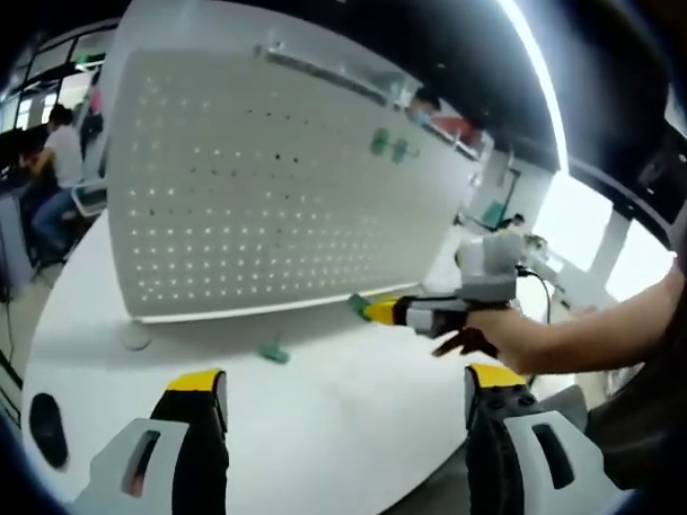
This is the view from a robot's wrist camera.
Input: What depth would a depth sensor at the camera report for the spot at (483, 101)? Say it as you would aloud.
Output: Two thousand seven hundred fifty-four millimetres
Input: Guess how far the spot at (535, 225) is from the lens. Say it as you would aloud.
Output: Three thousand seven hundred twenty-seven millimetres
Input: If you measured straight from the spot at (509, 295) to the spot at (389, 365) with a ruler, what would you get? Say it as you would aloud.
Output: Two hundred forty millimetres
Input: Which has the lower depth value, the spot at (421, 198) or the spot at (292, 434)?
Output: The spot at (292, 434)
Input: Which object, the spot at (523, 174) or the spot at (509, 295), has more distance to the camera?
Output: The spot at (523, 174)
